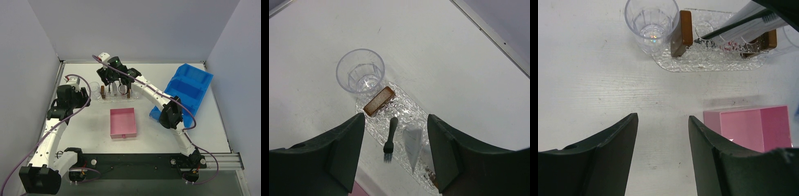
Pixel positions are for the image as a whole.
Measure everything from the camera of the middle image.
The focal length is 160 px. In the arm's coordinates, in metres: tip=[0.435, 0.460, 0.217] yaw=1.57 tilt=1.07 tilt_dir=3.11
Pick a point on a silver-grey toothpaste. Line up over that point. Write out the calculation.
Silver-grey toothpaste: pixel (412, 148)
Going straight down, the gripper lands at: (393, 123)
Gap right in the image ≈ 0.022 m
Gap up in the image ≈ -0.033 m
Image right, in the arm's axes = (cos(yaw), sin(yaw)) = (cos(1.57), sin(1.57)) = (0.001, 1.000)
Image up, in the arm's axes = (-sin(yaw), cos(yaw)) = (-1.000, 0.001)
Move = gap right · image right + gap up · image up = 0.022 · (0.001, 1.000) + (-0.033) · (-1.000, 0.001) = (0.033, 0.022) m
Goal = tip + move = (0.435, 0.460) + (0.033, 0.022) = (0.468, 0.482) m
Length of the move = √(0.033² + 0.022²) = 0.040 m
Already lined up (within 0.02 m)? 0.040 ≥ 0.02, so no
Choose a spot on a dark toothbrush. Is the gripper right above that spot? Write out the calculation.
Dark toothbrush: pixel (390, 138)
Going straight down, the gripper lands at: (393, 123)
Gap right in the image ≈ -0.005 m
Gap up in the image ≈ -0.022 m
Image right, in the arm's axes = (cos(yaw), sin(yaw)) = (cos(1.57), sin(1.57)) = (0.001, 1.000)
Image up, in the arm's axes = (-sin(yaw), cos(yaw)) = (-1.000, 0.001)
Move = gap right · image right + gap up · image up = -0.005 · (0.001, 1.000) + (-0.022) · (-1.000, 0.001) = (0.022, -0.005) m
Goal = tip + move = (0.435, 0.460) + (0.022, -0.005) = (0.457, 0.455) m
Length of the move = √(0.022² + (-0.005)²) = 0.023 m
Lined up (within 0.02 m)? 0.023 ≥ 0.02, so no
